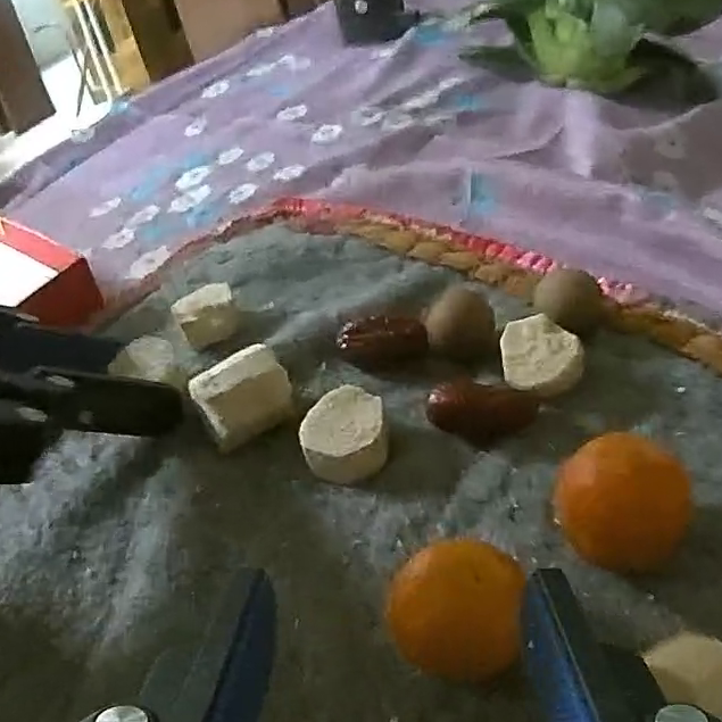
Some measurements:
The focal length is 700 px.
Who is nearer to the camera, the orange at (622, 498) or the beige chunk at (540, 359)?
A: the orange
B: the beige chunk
A

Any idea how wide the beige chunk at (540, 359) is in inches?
1.0 inches

